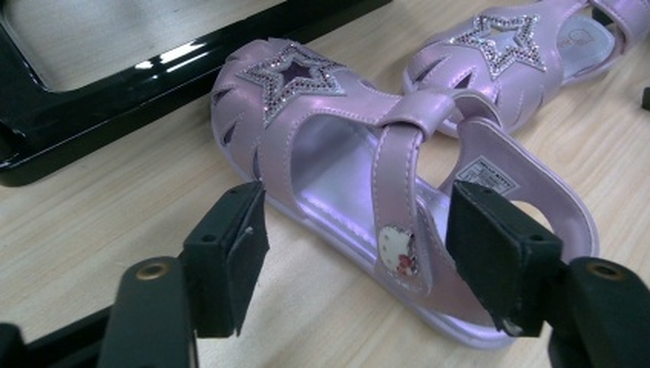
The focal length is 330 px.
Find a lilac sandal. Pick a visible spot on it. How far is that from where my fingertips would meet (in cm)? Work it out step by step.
Where the fingertips would meet: pixel (353, 206), depth ≈ 11.4 cm
Lilac sandal: pixel (316, 134), depth ≈ 16.3 cm
Ahead = object depth - fingertip depth = 16.3 - 11.4 = 4.9 cm
Right of the fingertips ≈ -1.4 cm
Down from the fingertips ≈ -3.2 cm
Straight-line distance = √(ahead² + right² + down²) = √(4.9² + (-1.4)² + (-3.2)²) = 6.0 cm
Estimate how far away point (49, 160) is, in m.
0.150
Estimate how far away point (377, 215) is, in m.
0.105
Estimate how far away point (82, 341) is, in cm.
6.0
